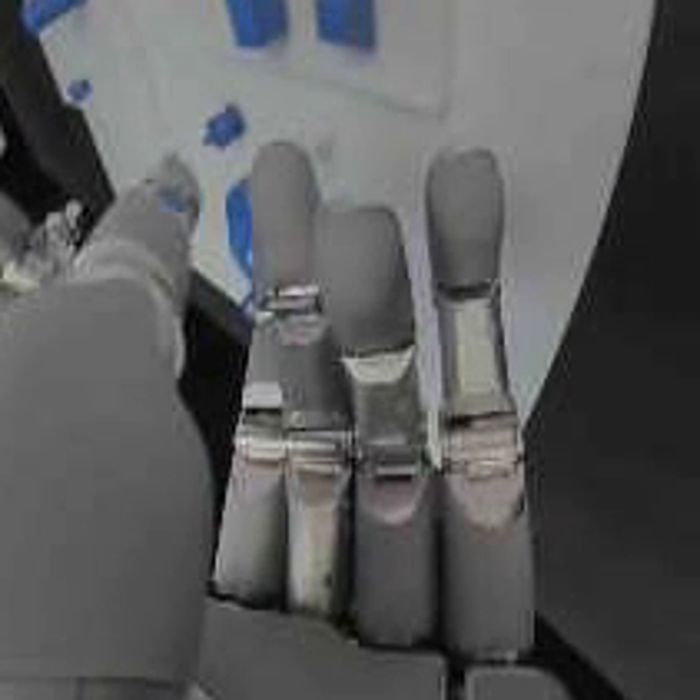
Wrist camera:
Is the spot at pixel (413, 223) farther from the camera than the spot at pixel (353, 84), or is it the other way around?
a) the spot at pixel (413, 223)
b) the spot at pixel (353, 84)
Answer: a
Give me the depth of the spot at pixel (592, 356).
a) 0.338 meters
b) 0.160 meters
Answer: b
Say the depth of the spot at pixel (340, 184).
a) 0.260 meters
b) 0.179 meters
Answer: b
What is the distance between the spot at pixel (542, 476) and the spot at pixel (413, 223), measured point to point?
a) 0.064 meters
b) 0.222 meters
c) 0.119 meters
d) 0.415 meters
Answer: c
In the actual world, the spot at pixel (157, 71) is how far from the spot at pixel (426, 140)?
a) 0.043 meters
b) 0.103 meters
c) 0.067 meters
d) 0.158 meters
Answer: d
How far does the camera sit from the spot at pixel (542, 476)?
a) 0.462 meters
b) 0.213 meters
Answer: b
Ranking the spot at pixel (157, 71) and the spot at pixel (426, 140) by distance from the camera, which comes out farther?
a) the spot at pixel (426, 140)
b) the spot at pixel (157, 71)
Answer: b
